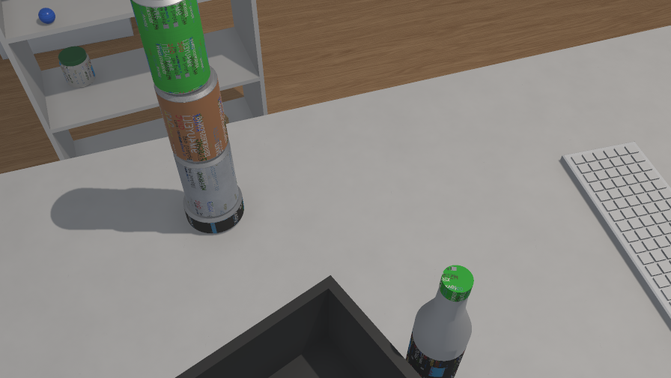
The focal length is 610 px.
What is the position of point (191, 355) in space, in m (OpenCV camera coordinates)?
(-0.181, 0.209, 0.764)

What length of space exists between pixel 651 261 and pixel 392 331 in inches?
14.74

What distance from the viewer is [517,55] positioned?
7.880ft

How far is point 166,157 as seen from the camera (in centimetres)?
97.8

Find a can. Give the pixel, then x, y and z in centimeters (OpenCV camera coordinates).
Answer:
(195, 121), at (-16.5, -7.9, 71.9)

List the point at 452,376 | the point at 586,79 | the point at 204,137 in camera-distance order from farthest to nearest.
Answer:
the point at 586,79
the point at 204,137
the point at 452,376

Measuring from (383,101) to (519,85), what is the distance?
250 mm

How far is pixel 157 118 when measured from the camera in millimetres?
2154

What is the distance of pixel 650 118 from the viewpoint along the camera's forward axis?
1.045 meters

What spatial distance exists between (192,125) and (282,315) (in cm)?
24.7

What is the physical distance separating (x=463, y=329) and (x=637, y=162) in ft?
1.708

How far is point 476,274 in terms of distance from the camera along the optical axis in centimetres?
84.4

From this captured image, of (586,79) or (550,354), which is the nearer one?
(550,354)

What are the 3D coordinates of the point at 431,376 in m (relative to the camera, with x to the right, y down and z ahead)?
(0.107, 0.208, 0.676)

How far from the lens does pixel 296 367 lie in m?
0.752

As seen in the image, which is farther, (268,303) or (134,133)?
(134,133)

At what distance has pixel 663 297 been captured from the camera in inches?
31.82

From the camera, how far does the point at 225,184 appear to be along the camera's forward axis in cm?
81.8

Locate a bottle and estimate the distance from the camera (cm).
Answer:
(442, 327), 60.9 cm
